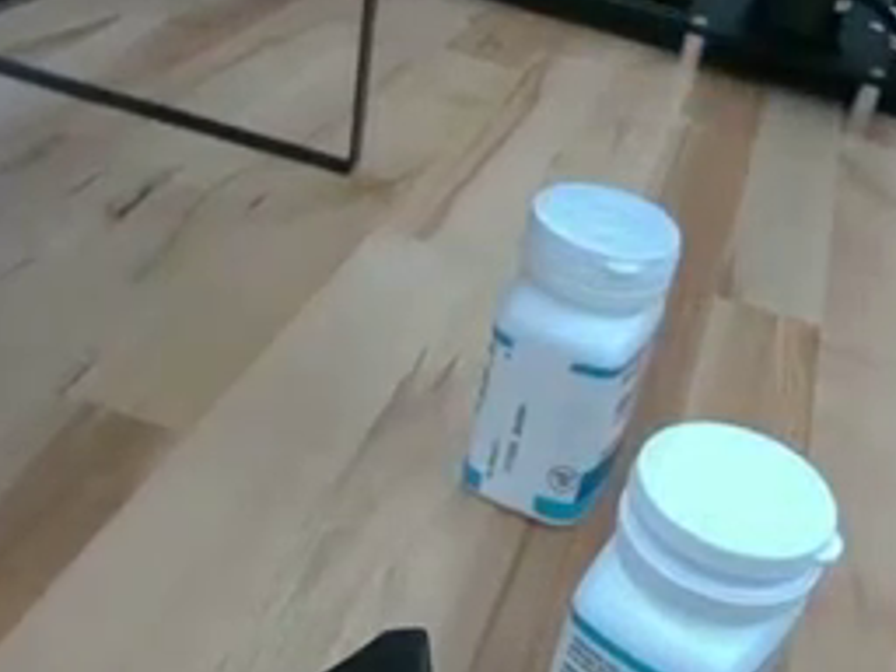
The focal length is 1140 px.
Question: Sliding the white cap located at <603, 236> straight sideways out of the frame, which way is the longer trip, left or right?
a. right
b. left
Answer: b

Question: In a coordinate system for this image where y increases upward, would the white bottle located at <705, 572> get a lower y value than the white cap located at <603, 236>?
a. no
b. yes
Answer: b

